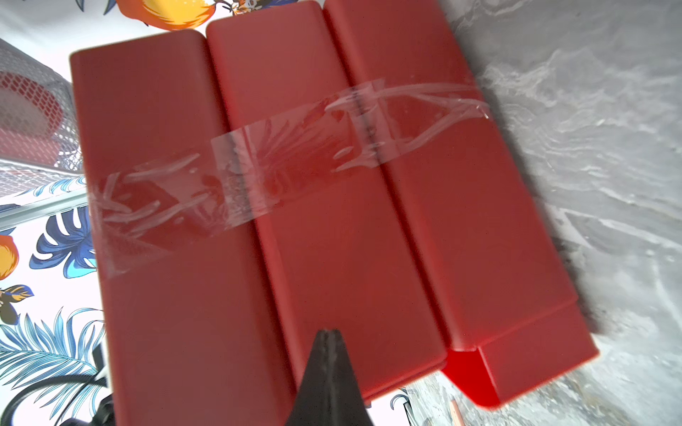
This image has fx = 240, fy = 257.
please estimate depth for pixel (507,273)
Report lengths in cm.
Along the camera's viewing axis, pixel (507,273) is 11.8 cm out.
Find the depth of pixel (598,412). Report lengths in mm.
Along the camera's viewing axis, pixel (598,412) is 133 mm out.
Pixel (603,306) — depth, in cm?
In this image, the depth of pixel (603,306) is roughly 11.4 cm.
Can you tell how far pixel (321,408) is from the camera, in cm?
From the lens, pixel (321,408) is about 6.0 cm away.
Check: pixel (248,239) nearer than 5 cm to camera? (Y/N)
N
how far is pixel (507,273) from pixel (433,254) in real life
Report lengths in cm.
The direct distance between pixel (433,254) and pixel (507,273) works out to 3.8 cm.
